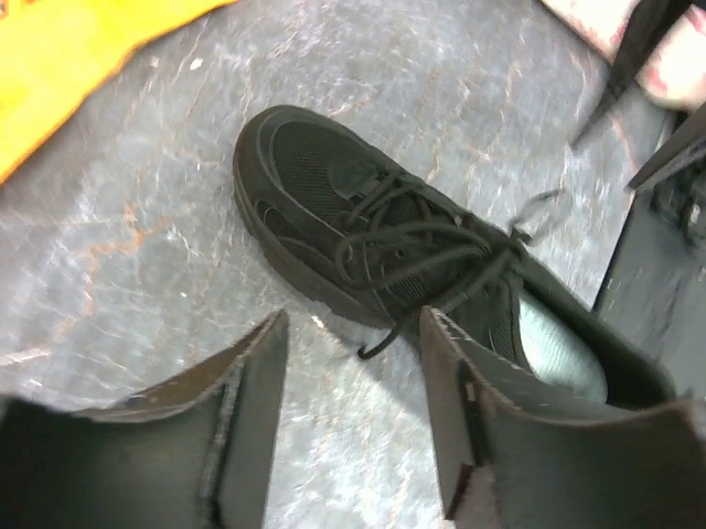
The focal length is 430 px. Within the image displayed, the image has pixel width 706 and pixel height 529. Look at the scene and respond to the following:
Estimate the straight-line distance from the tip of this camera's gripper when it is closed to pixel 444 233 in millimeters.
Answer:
83

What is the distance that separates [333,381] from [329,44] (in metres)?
0.260

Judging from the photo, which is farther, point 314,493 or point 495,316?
point 314,493

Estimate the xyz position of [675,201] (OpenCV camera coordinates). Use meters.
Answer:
(0.286, -0.059, 0.387)

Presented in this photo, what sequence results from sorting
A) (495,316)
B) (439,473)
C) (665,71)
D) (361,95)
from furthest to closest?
(665,71)
(361,95)
(495,316)
(439,473)

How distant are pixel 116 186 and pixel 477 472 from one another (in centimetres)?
27.1

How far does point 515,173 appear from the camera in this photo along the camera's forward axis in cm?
35.8

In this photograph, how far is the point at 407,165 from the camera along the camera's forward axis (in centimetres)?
33.1

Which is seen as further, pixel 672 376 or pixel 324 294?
pixel 672 376

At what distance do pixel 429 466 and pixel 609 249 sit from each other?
236 mm

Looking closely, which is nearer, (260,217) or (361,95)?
(260,217)

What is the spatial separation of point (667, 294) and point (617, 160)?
0.128 m

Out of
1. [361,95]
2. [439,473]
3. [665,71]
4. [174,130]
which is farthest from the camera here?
[665,71]

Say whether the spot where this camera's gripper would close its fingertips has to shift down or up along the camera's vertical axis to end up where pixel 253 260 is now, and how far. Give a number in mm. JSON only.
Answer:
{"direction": "up", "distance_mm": 22}

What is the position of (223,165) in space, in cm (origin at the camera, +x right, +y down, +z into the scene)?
(-9.2, -6.8, 29.2)

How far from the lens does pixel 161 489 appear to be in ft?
0.193

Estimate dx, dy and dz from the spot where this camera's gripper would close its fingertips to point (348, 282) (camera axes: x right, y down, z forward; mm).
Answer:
(-4, -9, 88)

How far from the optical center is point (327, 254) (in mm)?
235

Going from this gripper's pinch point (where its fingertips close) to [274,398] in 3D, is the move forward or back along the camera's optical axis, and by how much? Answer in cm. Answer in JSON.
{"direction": "back", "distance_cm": 2.6}

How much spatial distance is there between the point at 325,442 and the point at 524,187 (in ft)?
0.823

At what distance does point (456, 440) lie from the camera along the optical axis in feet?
0.321

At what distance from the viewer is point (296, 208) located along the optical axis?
232 millimetres

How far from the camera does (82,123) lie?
0.274 m

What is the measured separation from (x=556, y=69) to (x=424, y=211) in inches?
11.42

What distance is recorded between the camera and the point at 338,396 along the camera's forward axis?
0.271m

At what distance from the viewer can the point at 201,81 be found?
30.4 cm

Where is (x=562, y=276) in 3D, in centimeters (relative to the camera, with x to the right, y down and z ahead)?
(16.1, 0.8, 34.2)
